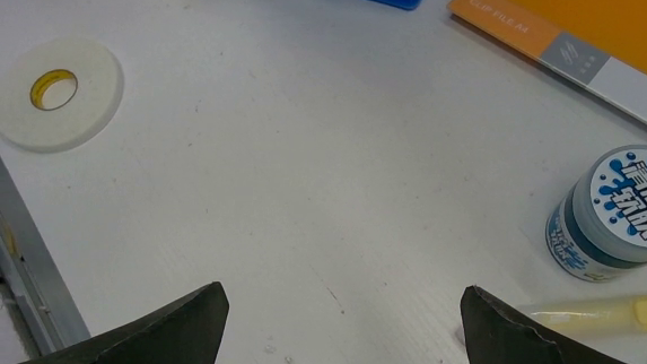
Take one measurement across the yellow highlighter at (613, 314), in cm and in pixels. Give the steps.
True size ~ 2.2 cm
Opposite edges: (612, 298), (615, 333)
Apparent size = sqrt((615 - 612)**2 + (333 - 298)**2) = 35 px
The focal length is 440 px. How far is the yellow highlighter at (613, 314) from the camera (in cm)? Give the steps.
Depth = focal length * true size / apparent size = 440 * 2.2 / 35 = 27.7 cm
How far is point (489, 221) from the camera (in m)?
0.31
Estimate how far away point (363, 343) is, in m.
0.29
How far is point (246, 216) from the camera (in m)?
0.33
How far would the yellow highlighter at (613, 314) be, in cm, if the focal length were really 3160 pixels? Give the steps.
Depth = focal length * true size / apparent size = 3160 * 2.2 / 35 = 198.6 cm
